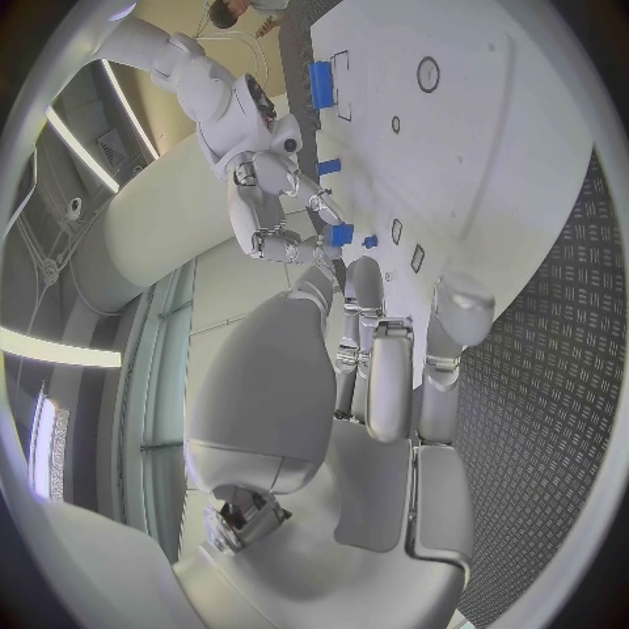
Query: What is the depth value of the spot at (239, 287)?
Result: ~1.34 m
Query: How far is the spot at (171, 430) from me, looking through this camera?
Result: ~1.19 m
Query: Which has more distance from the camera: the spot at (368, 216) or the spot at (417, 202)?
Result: the spot at (368, 216)
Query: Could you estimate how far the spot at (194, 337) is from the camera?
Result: ~1.20 m
